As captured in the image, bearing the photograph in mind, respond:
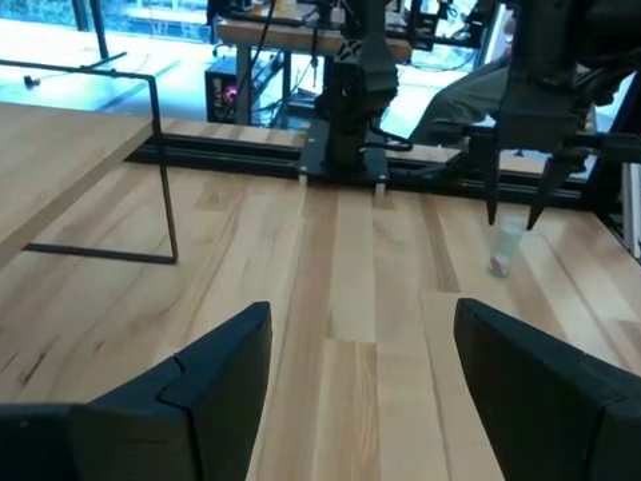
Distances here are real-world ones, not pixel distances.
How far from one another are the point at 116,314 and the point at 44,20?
198.96 inches

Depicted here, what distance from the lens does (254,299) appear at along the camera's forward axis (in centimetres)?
40.2

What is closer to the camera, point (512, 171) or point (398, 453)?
point (398, 453)

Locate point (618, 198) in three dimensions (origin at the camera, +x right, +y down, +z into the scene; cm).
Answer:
(40.8, -5.7, 58.3)

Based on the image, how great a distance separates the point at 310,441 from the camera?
28.9 cm

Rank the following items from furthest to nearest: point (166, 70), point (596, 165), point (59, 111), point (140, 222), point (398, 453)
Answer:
point (166, 70) > point (596, 165) > point (140, 222) > point (59, 111) > point (398, 453)

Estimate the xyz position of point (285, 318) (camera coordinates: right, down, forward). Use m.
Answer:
(-0.032, 0.070, 0.385)

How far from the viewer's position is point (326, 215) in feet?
1.78

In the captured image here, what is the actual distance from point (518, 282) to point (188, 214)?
382 millimetres

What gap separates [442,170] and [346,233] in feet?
0.64

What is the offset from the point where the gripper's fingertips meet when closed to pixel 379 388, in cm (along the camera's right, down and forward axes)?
(3.5, 9.3, 22.1)

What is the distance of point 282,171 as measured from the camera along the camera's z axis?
2.019 feet

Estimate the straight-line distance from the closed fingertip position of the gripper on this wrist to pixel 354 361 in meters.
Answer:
0.25

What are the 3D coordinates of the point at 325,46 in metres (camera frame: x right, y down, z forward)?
(0.018, -0.752, 1.676)

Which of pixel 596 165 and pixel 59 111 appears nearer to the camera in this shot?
pixel 59 111

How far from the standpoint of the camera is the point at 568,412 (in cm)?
6.4

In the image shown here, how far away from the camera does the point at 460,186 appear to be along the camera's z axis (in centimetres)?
60.8

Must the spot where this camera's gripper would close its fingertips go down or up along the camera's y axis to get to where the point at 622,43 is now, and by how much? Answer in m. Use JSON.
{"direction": "up", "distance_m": 0.171}

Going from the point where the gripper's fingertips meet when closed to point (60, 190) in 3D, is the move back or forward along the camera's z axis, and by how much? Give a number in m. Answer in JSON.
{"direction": "forward", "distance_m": 0.139}

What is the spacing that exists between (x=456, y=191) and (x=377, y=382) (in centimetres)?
36.2

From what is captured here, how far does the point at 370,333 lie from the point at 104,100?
11.451 feet

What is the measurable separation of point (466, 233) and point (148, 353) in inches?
15.15

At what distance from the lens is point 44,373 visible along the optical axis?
317mm

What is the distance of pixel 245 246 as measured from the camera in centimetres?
47.2

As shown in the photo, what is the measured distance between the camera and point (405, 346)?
1.209ft

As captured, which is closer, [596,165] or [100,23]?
[596,165]

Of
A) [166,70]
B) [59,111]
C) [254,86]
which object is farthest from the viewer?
[166,70]
